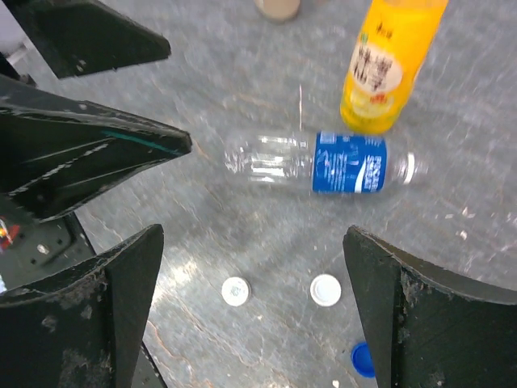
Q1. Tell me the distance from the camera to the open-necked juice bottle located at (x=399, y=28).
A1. About 22.7 cm

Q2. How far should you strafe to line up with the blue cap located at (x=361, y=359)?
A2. 10.6 cm to the right

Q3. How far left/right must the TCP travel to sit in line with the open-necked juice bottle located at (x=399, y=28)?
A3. 10.7 cm to the right

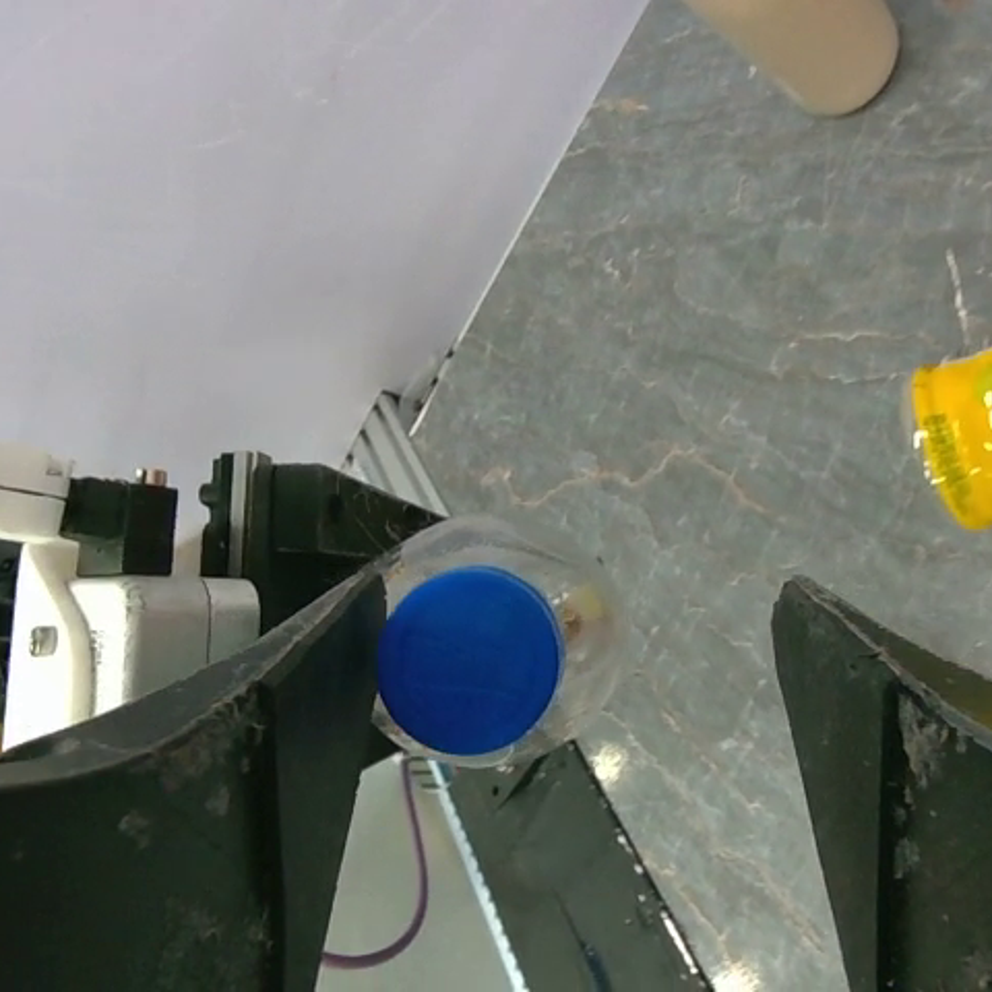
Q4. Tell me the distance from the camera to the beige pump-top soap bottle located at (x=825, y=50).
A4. About 39.0 cm

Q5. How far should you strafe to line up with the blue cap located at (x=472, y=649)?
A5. 1.7 cm to the left

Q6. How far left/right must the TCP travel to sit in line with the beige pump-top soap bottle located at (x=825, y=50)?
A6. 12.1 cm to the right

